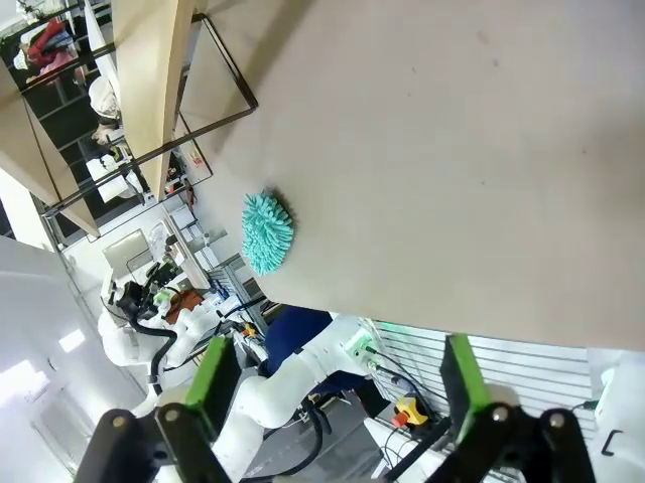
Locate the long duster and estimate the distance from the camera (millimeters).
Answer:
(268,231), 658 millimeters

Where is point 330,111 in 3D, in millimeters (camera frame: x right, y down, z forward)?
(8, -162, 408)

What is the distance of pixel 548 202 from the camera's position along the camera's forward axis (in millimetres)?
249

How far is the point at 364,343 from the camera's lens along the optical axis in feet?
3.145

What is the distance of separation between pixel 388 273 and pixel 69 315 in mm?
4727

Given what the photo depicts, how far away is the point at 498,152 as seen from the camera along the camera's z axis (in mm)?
266

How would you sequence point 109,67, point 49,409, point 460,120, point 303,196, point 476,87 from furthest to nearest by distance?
1. point 49,409
2. point 109,67
3. point 303,196
4. point 460,120
5. point 476,87

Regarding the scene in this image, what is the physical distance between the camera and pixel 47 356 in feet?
9.626

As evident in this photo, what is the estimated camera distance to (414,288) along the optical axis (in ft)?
1.521

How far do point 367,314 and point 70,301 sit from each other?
480.2cm

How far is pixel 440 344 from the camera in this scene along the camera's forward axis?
759 millimetres

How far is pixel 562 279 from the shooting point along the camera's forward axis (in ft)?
0.886

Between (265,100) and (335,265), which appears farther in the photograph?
(335,265)

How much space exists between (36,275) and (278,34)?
466.4cm

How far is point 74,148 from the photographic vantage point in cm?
386.9

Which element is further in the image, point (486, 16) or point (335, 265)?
point (335, 265)

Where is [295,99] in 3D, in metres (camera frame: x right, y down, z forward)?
(-0.036, -0.195, 0.447)

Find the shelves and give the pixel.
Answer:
[151,91]

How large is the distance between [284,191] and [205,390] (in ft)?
1.746
